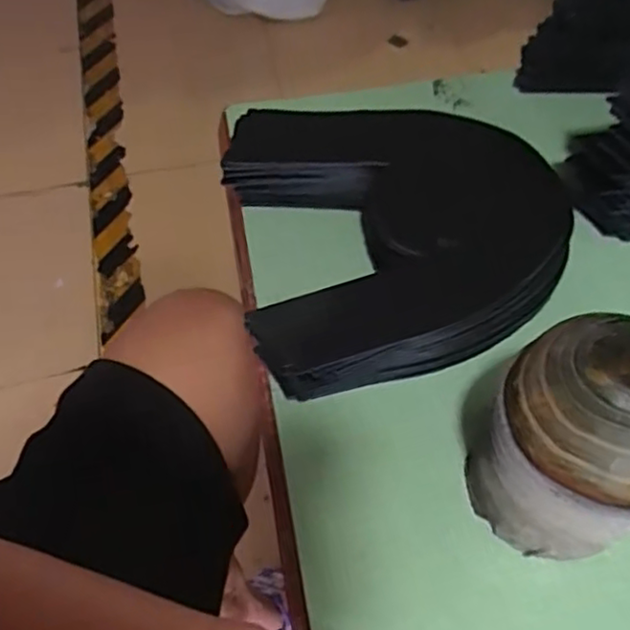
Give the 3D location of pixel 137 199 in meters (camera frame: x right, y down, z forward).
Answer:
(-0.437, -0.284, 1.640)

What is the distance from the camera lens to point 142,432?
50.9 cm

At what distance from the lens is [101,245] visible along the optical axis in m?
1.535

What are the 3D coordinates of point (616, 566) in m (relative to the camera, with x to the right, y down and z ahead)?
(0.190, 0.158, 0.419)

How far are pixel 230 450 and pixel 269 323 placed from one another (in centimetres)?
23.4

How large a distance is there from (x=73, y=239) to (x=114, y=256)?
0.154m

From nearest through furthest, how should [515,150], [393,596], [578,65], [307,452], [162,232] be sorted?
[393,596] < [307,452] < [515,150] < [578,65] < [162,232]

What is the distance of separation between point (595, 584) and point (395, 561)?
0.408 ft

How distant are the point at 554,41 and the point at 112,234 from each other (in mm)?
1149

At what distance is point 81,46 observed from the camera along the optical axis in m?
1.794

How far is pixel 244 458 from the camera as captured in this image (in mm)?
637

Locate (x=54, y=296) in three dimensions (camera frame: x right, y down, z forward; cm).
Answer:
(-62.0, -4.4, 158.4)

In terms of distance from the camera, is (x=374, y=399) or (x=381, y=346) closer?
(x=381, y=346)

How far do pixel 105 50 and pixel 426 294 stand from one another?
1.647m

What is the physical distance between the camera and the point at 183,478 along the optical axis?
1.725ft

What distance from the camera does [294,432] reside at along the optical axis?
465 mm

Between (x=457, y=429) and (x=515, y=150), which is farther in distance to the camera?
(x=515, y=150)

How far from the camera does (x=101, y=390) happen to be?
512 mm

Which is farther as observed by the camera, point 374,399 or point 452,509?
point 374,399

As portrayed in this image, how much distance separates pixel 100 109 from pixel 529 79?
1.431 metres

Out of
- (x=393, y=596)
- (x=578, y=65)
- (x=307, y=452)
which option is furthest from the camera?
(x=578, y=65)

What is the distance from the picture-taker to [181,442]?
0.516 meters

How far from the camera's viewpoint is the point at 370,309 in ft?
1.475
